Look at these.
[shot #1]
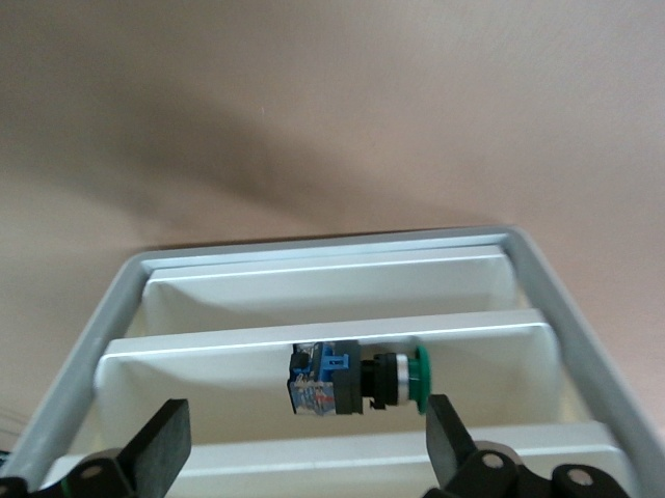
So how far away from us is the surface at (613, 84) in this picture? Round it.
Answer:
Approximately 22cm.
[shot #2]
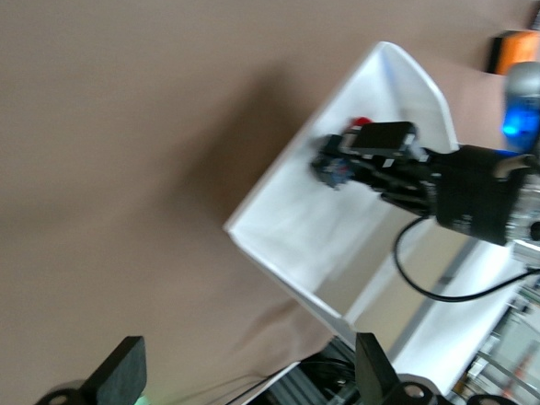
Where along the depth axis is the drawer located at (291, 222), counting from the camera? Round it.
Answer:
Approximately 43cm.
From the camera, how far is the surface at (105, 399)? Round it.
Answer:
Approximately 12cm.
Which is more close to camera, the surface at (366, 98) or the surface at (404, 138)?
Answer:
The surface at (404, 138).
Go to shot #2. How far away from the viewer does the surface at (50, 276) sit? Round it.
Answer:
Approximately 41cm.
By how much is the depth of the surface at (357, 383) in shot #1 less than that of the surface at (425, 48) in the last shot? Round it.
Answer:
43cm.
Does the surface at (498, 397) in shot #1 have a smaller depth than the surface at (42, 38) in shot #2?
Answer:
Yes.
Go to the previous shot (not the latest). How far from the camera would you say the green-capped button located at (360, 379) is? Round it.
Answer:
Approximately 22cm.
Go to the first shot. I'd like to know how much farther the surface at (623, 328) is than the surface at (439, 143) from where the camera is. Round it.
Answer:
Approximately 12cm.
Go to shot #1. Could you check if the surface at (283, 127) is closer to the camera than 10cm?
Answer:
No.
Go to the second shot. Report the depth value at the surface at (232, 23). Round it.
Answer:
Approximately 42cm.
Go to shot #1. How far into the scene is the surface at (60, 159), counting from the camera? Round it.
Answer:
Approximately 25cm.
